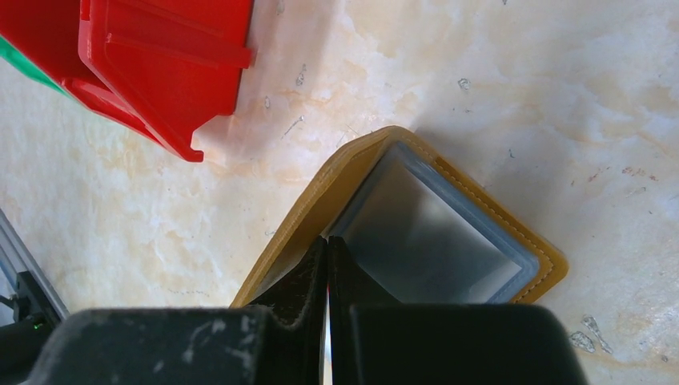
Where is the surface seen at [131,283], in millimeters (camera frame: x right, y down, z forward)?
(-171, 73, 282)

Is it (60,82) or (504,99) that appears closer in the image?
(504,99)

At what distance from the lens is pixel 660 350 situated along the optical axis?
0.10m

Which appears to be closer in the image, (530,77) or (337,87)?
(530,77)

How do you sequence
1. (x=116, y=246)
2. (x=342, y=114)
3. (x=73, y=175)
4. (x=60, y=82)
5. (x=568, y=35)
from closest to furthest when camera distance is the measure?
(x=568, y=35) < (x=342, y=114) < (x=60, y=82) < (x=116, y=246) < (x=73, y=175)

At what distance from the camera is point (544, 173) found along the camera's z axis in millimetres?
115

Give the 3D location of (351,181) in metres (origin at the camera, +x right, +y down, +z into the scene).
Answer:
(0.004, -0.005, 0.125)

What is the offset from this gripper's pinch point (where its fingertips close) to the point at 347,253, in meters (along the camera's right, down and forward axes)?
(0.007, 0.000, -0.028)

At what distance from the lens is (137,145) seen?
26.1cm

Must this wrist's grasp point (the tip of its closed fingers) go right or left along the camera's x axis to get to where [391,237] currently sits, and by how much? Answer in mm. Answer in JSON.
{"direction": "right", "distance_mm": 25}

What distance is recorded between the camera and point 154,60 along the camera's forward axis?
0.14 meters

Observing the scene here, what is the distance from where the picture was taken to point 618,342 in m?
0.11

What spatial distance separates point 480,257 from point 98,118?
32.0 centimetres

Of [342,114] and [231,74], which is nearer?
[342,114]

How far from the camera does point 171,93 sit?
0.514 feet

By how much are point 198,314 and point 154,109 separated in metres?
0.15

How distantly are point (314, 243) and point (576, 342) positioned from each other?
95 mm

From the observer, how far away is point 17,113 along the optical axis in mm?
414

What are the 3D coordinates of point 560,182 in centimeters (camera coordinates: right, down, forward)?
(7.3, -0.4, 11.3)

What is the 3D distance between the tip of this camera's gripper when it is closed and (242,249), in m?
0.08

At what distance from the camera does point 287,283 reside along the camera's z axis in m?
0.09

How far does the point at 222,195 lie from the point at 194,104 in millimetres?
59

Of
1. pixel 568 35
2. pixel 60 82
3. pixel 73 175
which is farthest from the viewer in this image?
pixel 73 175

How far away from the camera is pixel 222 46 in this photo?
0.17 meters

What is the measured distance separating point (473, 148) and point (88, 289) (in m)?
0.38

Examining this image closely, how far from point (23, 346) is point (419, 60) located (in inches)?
18.31

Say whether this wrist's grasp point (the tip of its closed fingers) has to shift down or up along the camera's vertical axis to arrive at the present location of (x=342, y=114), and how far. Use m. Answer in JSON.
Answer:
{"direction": "up", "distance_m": 0.057}
